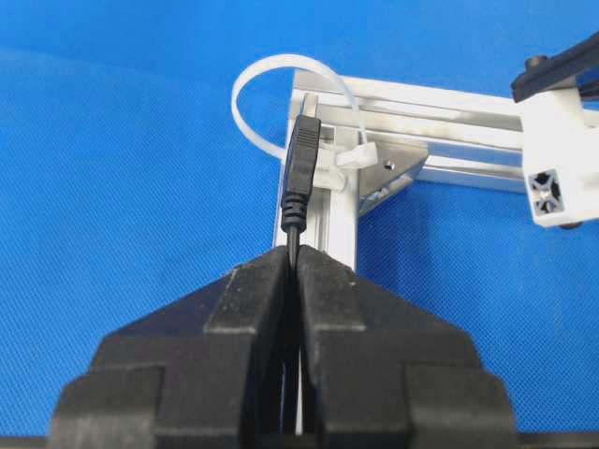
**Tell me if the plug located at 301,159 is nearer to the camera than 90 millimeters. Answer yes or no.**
no

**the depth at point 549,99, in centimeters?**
13.4 centimeters or so.

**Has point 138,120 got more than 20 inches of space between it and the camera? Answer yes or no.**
no

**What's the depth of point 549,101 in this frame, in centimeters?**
Looks like 13.4 centimeters.

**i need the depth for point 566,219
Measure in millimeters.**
About 134 millimeters.

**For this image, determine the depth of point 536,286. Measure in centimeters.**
I'd say 24.6 centimeters.

